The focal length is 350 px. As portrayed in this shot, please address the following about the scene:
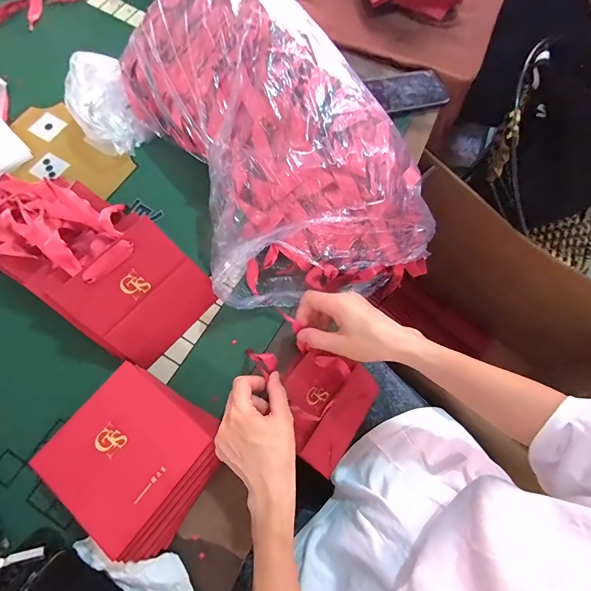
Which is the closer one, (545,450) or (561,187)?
(545,450)

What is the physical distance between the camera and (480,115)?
2.869 feet

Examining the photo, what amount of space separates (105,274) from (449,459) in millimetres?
502

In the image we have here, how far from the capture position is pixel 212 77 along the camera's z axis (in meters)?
0.440

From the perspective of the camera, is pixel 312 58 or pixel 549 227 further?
pixel 549 227

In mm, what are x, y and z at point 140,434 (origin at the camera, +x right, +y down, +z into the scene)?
(-170, 153, 382)

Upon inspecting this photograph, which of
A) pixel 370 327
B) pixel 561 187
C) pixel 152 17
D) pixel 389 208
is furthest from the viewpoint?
pixel 561 187

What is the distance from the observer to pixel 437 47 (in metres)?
0.631

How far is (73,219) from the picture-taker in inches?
16.85

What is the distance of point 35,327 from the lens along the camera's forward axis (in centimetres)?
45.8

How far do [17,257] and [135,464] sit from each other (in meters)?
0.279

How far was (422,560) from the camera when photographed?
343 mm

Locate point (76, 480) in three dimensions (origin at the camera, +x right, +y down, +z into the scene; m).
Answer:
(-0.227, 0.191, 0.359)

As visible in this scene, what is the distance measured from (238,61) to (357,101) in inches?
6.11

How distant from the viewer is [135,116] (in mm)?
541

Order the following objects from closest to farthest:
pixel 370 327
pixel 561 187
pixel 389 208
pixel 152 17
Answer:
pixel 370 327
pixel 389 208
pixel 152 17
pixel 561 187

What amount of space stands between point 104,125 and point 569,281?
89.2cm

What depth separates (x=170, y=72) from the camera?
0.460 metres

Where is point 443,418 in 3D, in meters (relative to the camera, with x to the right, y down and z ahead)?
(0.225, 0.187, 0.527)

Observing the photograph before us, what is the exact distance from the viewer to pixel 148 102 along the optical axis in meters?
0.515

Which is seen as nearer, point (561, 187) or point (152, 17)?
point (152, 17)

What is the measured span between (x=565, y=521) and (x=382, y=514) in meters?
0.203

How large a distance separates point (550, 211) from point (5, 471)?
1.105 meters
